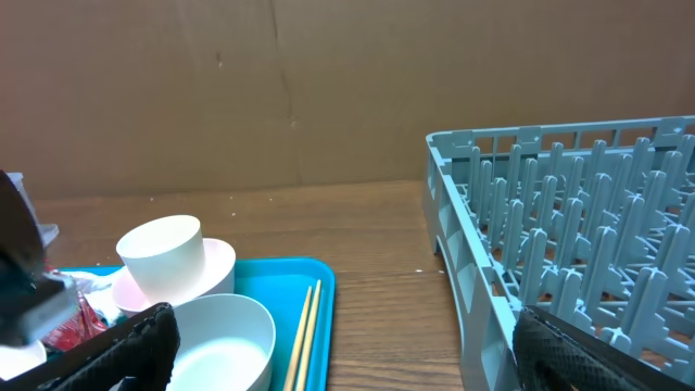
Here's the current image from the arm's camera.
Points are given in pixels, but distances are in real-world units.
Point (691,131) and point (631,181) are 13 cm apart.
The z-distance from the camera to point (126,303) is 31 cm.
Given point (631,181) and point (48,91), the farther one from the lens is point (48,91).
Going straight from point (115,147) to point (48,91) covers 14 cm.
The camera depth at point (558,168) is 46 cm.
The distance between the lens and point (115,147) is 65 cm.
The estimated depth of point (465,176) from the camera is 52 cm.
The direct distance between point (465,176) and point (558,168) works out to 12 cm.
